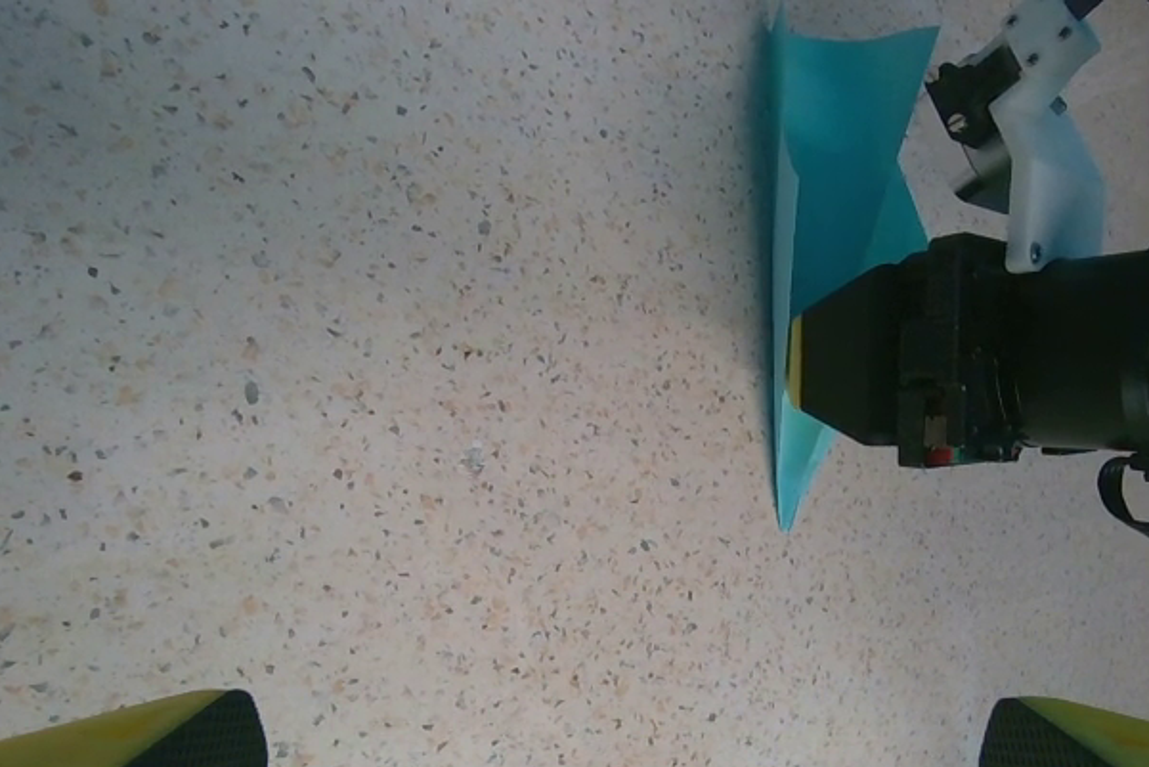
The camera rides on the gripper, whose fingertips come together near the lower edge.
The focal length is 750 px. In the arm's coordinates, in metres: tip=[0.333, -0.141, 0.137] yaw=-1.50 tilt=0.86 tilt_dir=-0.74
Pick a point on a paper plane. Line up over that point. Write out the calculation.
Paper plane: at (840, 192)
Going straight down, the gripper lands at: (304, 618)
Error right in the image ≈ 0.197 m
Error up in the image ≈ 0.158 m
Image right, in the arm's axes = (cos(yaw), sin(yaw)) = (cos(-1.50), sin(-1.50)) = (0.071, -0.997)
Image up, in the arm's axes = (-sin(yaw), cos(yaw)) = (0.997, 0.071)
Move = error right × image right + error up × image up = 0.197 × (0.071, -0.997) + 0.158 × (0.997, 0.071) = (0.172, -0.185) m
Target = tip + move = (0.333, -0.141) + (0.172, -0.185) = (0.505, -0.326) m
Length of the move = √(0.172² + (-0.185)²) = 0.253 m
Lined up to begin with (within 0.02 m)? 0.253 ≥ 0.02, so no
